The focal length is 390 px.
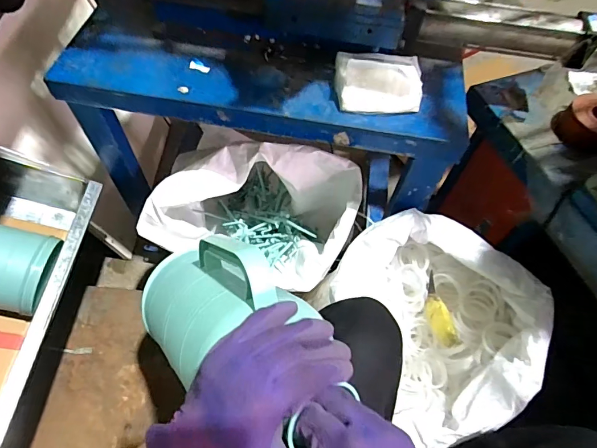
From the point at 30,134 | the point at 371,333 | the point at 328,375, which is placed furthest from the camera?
the point at 30,134

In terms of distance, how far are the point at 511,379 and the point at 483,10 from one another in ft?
1.837

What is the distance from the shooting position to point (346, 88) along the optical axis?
57.4 cm

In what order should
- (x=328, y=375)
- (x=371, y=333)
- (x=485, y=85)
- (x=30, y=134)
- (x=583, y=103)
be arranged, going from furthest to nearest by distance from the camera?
(x=30, y=134) > (x=485, y=85) > (x=583, y=103) > (x=371, y=333) > (x=328, y=375)

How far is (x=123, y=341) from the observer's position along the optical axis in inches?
35.96

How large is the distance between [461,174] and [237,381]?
0.769 metres

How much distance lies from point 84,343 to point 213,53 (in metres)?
0.709

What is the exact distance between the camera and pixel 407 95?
0.581m

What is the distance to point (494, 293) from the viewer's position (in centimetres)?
71.6

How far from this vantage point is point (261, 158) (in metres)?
0.720

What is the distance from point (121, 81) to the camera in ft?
1.968

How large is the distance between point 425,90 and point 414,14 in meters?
0.115

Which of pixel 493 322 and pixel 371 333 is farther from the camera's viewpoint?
pixel 493 322

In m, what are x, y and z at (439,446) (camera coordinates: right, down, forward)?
(0.194, 0.306, 0.537)

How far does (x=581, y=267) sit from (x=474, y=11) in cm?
43.3

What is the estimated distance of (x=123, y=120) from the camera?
120.6 centimetres

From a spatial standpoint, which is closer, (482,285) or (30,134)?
(482,285)

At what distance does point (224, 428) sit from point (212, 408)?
0.64 inches

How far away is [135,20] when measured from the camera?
67.7 cm

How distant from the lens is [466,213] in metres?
0.872

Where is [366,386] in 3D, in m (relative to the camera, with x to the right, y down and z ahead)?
(0.078, 0.187, 0.448)

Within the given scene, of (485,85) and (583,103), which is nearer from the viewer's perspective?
(583,103)

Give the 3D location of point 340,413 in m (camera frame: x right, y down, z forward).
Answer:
(0.031, 0.139, 0.285)
